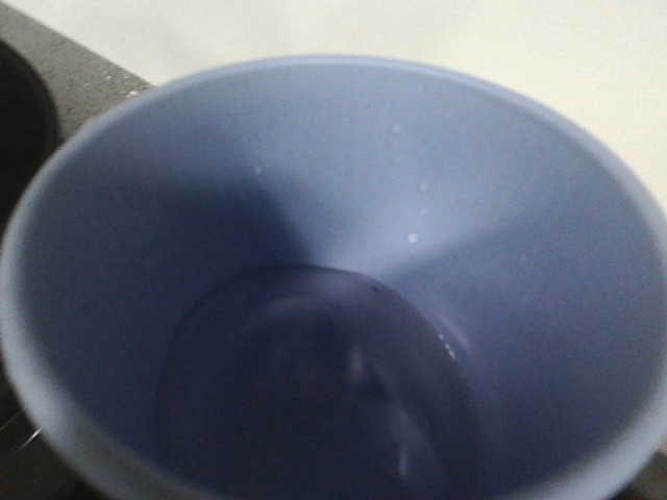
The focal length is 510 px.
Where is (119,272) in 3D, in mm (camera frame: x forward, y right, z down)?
(80, -33, 5)

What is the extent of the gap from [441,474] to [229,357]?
0.051 metres

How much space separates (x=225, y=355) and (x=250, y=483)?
0.091ft

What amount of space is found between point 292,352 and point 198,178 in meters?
0.042

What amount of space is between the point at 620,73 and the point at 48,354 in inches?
13.00

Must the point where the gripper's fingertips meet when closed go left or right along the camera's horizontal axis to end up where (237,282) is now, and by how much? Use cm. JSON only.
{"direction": "left", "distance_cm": 2.3}

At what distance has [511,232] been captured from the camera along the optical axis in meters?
0.088

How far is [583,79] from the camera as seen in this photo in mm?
309

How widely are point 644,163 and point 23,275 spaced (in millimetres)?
358

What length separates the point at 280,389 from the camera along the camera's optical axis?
0.103m

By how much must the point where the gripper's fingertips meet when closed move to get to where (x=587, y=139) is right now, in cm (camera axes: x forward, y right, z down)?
(1.8, 6.4, -5.8)

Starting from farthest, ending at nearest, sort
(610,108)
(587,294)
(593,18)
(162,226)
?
(610,108), (593,18), (162,226), (587,294)

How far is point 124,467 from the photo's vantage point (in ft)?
0.203

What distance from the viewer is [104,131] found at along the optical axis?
0.079 meters

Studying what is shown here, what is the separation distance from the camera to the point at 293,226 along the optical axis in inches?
4.32

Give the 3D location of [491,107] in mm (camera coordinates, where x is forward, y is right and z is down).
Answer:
(87, 27, -22)

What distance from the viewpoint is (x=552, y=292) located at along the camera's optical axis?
0.246ft

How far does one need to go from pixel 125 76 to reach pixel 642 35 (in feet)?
1.240

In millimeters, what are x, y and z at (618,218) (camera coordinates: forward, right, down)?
(64, 35, -2)

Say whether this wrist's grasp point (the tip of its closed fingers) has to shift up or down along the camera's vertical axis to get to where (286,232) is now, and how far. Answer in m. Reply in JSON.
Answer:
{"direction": "up", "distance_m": 0.033}

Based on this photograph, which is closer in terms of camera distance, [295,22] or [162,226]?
[162,226]

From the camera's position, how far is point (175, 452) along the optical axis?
0.071 m

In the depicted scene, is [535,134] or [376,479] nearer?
[535,134]

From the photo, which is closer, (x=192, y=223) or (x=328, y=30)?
(x=192, y=223)

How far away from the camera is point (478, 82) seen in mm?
93

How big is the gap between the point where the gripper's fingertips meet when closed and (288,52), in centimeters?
30.9

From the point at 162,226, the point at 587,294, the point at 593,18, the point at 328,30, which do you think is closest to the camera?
the point at 587,294
